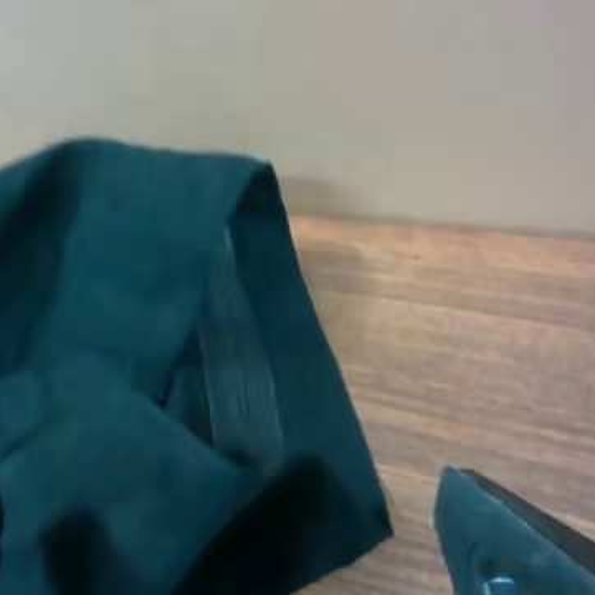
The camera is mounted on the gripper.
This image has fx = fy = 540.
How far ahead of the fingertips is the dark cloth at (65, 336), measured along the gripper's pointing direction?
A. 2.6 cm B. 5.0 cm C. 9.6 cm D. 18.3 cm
C. 9.6 cm
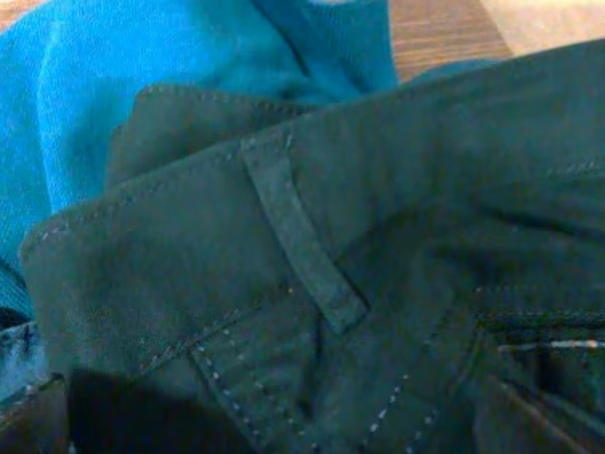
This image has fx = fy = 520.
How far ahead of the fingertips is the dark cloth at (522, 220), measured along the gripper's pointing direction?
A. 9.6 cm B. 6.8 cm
B. 6.8 cm
